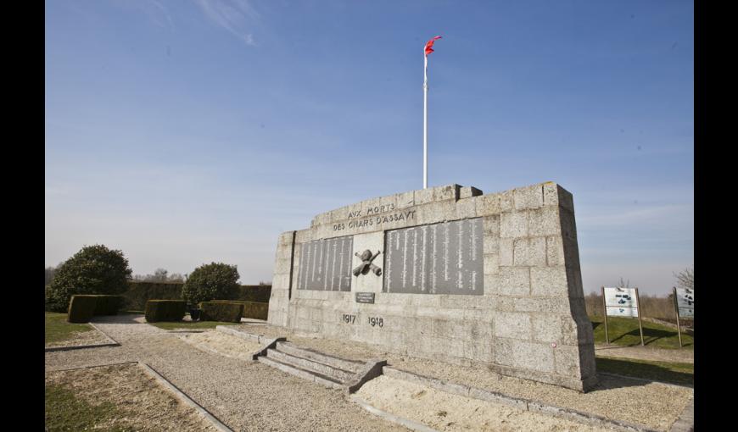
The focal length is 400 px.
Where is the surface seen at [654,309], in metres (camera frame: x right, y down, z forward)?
(20.95, 6.88, 29.05)

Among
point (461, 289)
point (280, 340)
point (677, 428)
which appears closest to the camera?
point (677, 428)

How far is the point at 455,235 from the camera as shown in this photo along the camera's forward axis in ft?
33.3

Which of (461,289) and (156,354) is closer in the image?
(461,289)

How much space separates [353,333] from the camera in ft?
40.3

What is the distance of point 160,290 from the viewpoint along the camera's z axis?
29312 millimetres

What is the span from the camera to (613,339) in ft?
63.4

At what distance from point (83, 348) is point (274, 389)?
856 centimetres

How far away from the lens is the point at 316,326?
1377 cm

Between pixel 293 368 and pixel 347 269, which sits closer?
pixel 293 368

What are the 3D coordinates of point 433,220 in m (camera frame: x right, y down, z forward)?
(1.75, 0.13, 10.81)

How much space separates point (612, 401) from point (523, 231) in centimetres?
352

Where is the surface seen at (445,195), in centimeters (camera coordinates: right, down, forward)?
(207, -56, 1068)

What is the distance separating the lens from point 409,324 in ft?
34.8

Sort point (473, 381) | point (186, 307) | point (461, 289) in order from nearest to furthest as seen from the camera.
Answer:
1. point (473, 381)
2. point (461, 289)
3. point (186, 307)

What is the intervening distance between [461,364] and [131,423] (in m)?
6.62

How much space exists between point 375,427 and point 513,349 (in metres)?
3.51

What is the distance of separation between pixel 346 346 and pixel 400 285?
2.57 metres

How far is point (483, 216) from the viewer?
9.64 m

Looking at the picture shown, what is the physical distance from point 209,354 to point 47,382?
4.51 meters

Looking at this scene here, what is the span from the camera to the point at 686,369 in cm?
1188

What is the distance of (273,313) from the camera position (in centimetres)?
1655

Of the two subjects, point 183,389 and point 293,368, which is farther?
point 293,368
